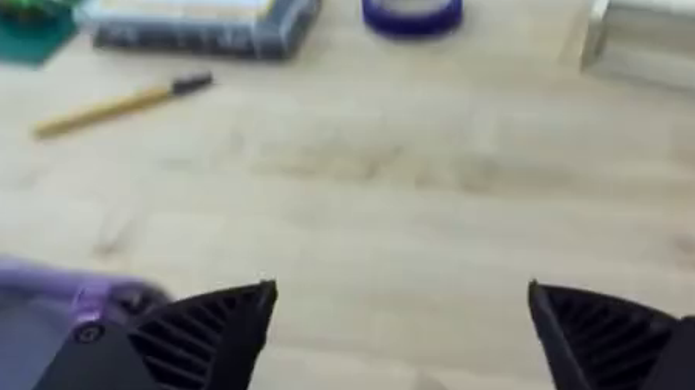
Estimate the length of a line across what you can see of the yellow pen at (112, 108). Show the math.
Real span ≈ 14.6 cm
Opposite edges: (34, 134), (211, 77)
Span in the image = sqrt((211 - 34)^2 + (134 - 77)^2) = 186 px
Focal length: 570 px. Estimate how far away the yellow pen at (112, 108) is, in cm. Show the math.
Depth = focal length * real span / span in the image = 570 * 14.6 / 186 = 44.7 cm
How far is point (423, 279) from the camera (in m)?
0.355
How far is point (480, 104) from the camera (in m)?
0.463
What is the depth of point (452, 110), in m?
0.458
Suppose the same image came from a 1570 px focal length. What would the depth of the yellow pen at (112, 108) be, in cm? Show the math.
Depth = focal length * real span / span in the image = 1570 * 14.6 / 186 = 123.2 cm
